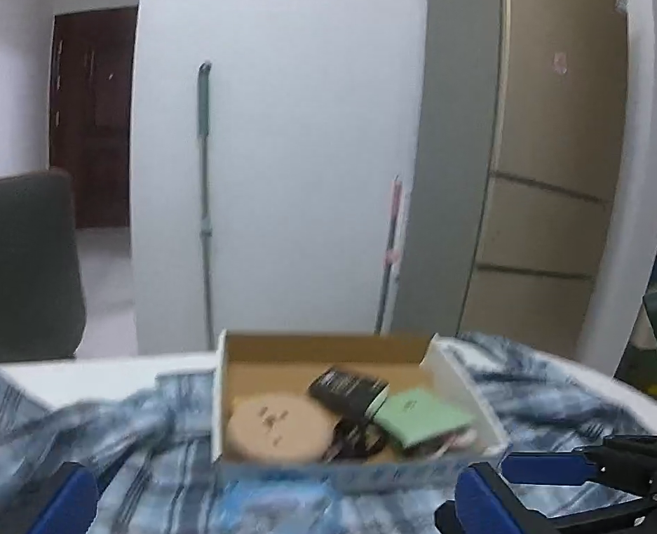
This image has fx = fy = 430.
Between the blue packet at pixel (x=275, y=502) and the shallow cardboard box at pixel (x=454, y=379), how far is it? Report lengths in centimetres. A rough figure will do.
25 cm.
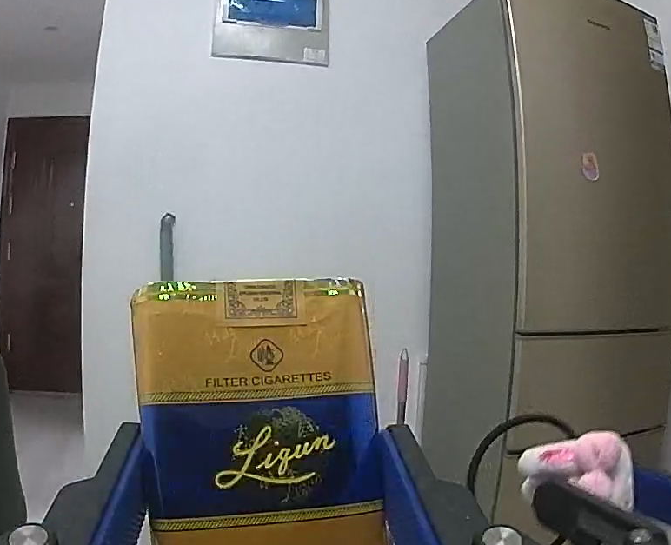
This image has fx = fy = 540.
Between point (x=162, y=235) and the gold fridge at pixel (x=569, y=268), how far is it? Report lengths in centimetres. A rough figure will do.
100 cm.
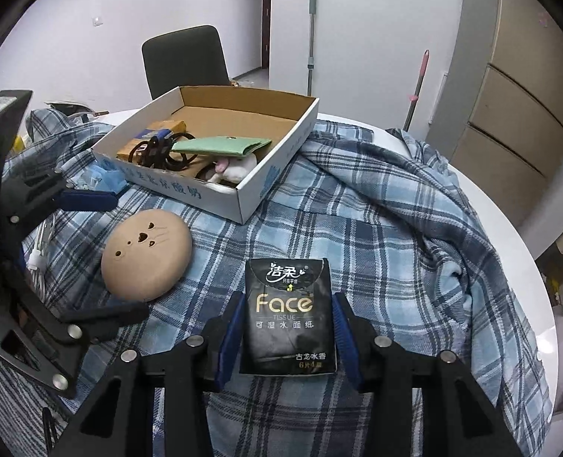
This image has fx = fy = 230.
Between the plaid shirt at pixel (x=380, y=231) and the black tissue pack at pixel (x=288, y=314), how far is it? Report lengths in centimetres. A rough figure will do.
12 cm.
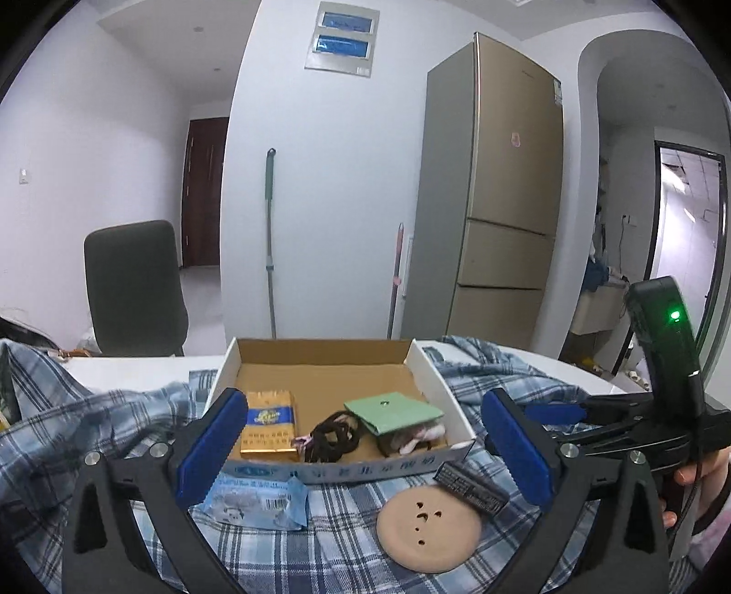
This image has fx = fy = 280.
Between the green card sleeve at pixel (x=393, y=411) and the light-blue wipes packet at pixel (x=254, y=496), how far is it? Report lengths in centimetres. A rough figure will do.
16 cm.
